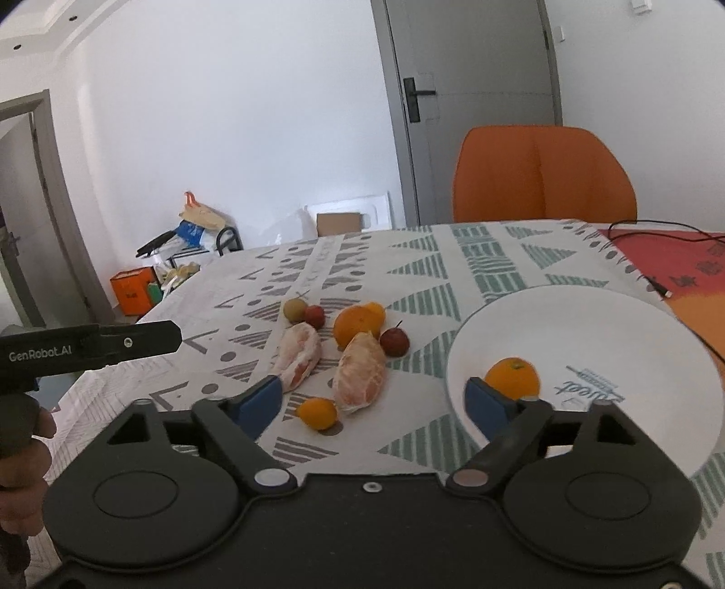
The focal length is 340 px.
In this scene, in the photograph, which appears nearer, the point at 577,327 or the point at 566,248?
the point at 577,327

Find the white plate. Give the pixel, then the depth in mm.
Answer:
(612, 345), 226 mm

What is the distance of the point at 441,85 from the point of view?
4.576 ft

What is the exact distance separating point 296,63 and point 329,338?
169.4 centimetres

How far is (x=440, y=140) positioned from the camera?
5.048 ft

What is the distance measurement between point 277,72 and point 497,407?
189.2cm

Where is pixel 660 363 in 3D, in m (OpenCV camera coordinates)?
(0.223, 0.050, 0.187)

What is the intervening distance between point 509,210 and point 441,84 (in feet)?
3.56

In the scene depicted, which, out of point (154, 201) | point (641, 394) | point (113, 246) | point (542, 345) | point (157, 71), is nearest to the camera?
point (641, 394)

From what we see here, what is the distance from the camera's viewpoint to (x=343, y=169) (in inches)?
66.12

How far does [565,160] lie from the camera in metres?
0.69

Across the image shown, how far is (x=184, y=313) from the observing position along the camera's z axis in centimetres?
42.8

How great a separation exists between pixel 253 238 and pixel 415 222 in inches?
37.93

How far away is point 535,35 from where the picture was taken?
3.824 feet

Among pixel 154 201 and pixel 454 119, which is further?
pixel 154 201

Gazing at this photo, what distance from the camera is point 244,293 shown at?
1.464ft

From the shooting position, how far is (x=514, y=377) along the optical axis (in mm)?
193

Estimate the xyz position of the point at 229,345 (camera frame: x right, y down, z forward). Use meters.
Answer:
(-0.153, 0.050, 0.339)
